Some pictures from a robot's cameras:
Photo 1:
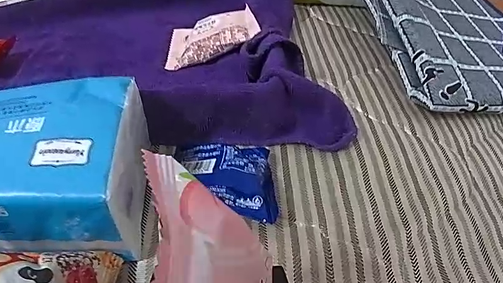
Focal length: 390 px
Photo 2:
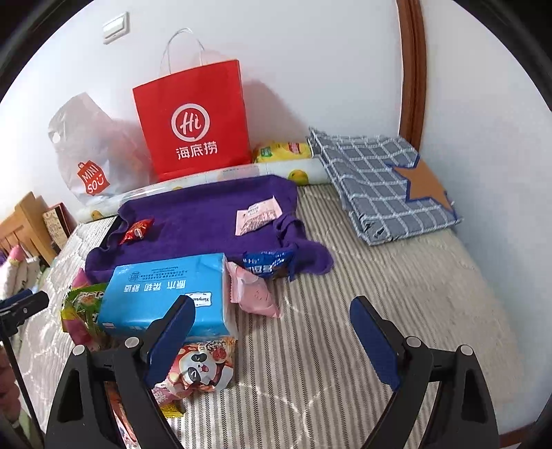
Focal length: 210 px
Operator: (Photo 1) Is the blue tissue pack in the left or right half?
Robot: Left.
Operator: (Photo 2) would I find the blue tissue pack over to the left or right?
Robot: Left.
